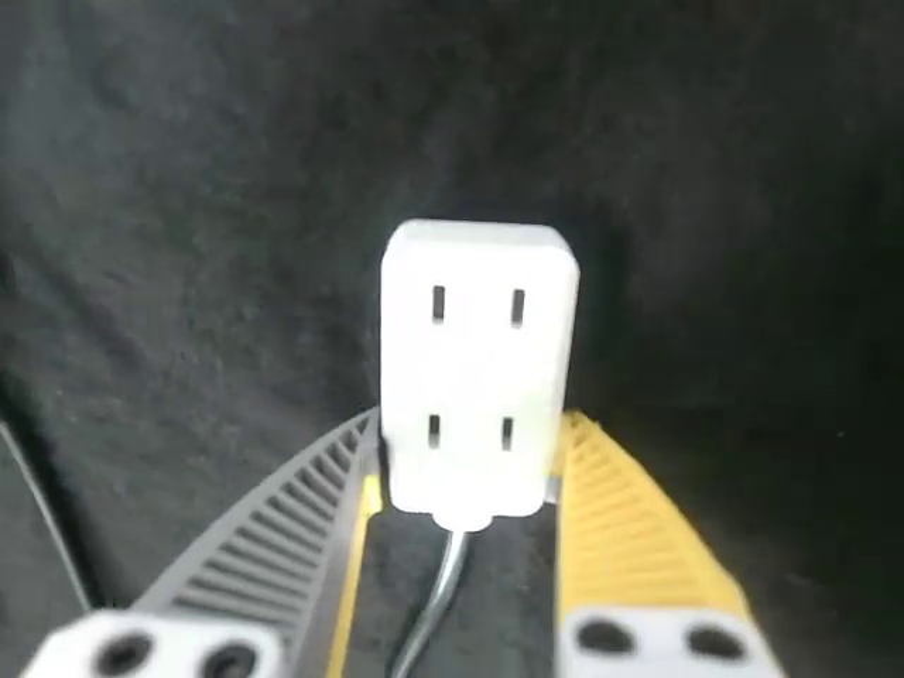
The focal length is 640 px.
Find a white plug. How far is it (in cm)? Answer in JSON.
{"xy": [478, 297], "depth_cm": 11.6}
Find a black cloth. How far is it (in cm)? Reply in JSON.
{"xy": [215, 161], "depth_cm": 15.7}
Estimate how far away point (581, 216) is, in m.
0.140
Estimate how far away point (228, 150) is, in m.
0.156
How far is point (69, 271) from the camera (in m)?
0.175
